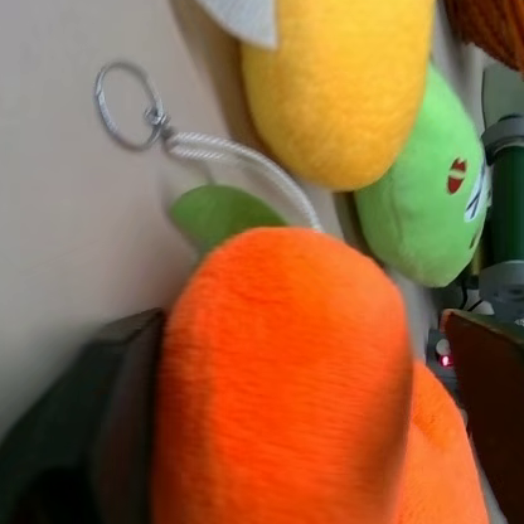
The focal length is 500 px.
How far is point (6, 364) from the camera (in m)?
0.077
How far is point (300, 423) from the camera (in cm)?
8.1
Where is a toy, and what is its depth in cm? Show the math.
Pixel: (422, 214)
Edges: (390, 265), (472, 125)
Span in the image = √((472 - 390)² + (265 - 125)²) = 162 px
True span ≈ 6.3 cm
Distance = focal length · true span / span in the image = 500 · 6.3 / 162 = 19.4 cm
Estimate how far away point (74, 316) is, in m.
0.087
